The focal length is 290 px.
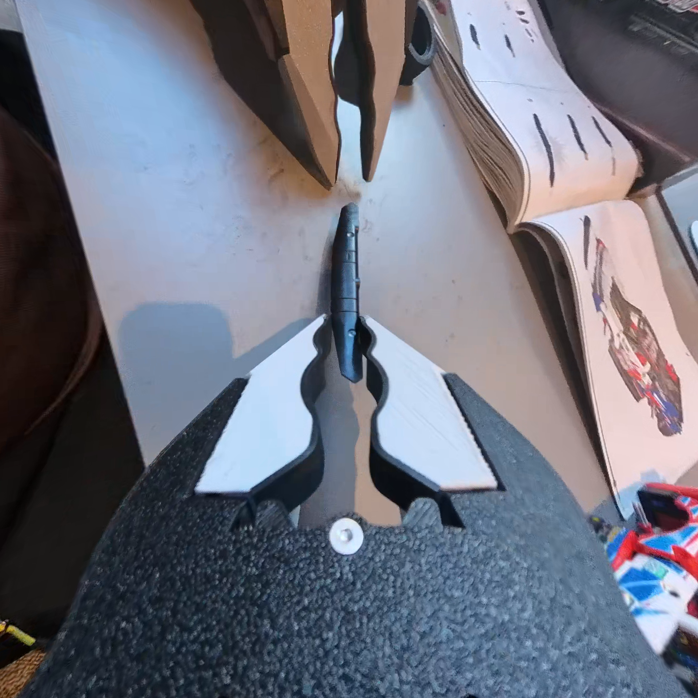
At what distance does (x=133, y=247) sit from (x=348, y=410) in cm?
14.0

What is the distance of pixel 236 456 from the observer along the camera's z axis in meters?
0.07

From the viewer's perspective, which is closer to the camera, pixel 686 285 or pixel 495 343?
pixel 495 343

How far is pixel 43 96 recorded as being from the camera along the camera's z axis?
14.7 centimetres

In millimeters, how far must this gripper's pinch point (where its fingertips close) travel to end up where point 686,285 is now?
453

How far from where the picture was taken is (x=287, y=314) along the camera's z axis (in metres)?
0.17

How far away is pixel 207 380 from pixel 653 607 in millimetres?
266

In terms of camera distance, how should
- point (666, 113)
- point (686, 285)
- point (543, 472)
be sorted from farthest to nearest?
point (686, 285) → point (666, 113) → point (543, 472)

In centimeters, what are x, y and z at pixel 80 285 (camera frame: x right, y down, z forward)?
(-19.9, -4.7, 21.7)

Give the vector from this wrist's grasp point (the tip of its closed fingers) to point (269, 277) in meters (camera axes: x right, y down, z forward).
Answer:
(-0.046, -0.027, 0.016)

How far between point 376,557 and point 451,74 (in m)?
0.34

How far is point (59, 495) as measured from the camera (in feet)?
0.67

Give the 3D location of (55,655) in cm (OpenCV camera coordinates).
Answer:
(-4.2, 4.4, 4.2)

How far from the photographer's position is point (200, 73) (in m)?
0.18

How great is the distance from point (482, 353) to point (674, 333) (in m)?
0.27

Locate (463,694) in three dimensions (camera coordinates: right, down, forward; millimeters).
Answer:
(14, 43, 36)

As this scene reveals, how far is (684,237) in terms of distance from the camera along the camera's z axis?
374mm

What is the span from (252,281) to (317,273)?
0.04m

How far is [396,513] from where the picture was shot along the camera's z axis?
167 mm

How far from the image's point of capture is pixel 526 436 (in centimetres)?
21.2

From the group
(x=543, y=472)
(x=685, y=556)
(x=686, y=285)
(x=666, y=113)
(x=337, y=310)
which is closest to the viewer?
(x=543, y=472)

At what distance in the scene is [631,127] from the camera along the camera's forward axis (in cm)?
31.3

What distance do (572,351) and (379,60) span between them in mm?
252

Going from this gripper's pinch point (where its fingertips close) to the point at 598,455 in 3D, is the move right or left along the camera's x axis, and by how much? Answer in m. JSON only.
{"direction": "right", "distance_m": 0.200}

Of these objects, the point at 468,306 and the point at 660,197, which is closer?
the point at 468,306

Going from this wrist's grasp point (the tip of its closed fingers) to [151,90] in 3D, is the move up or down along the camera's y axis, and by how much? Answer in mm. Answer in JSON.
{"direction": "up", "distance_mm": 133}

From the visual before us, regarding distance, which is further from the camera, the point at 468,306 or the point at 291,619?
the point at 468,306
